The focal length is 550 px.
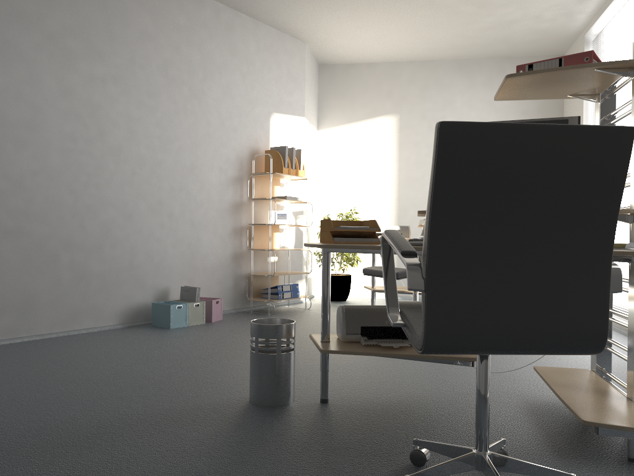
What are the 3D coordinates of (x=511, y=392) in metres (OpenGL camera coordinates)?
(0.97, -0.77, -2.75)

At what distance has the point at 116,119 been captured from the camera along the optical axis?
441cm

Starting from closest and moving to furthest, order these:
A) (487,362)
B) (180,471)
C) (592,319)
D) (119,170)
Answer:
(592,319)
(487,362)
(180,471)
(119,170)

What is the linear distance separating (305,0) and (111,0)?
177 cm

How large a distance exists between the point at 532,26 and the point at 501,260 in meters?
5.21

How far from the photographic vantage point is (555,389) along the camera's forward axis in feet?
7.56

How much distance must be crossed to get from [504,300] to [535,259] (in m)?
0.13

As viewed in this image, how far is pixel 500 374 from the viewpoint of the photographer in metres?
3.12

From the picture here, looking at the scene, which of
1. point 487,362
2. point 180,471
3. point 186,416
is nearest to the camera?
point 487,362

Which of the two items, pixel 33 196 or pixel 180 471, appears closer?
pixel 180 471

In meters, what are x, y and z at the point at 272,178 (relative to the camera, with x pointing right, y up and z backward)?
(-0.46, 0.63, -5.76)

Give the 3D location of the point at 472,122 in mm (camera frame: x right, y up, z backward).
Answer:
(372, 276, -1313)

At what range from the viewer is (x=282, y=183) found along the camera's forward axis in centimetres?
603

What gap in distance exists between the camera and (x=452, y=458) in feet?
5.70

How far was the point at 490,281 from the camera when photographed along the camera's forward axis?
1409mm

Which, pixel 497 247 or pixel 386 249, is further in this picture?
pixel 386 249

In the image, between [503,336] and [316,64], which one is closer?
[503,336]

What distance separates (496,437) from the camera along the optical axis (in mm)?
2118

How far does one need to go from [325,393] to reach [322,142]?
499cm

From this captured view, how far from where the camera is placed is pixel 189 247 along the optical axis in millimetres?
5022

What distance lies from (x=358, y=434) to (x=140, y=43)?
379 centimetres

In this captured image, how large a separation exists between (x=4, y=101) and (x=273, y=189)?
2.70 metres

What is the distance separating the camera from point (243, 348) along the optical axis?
3.73 metres
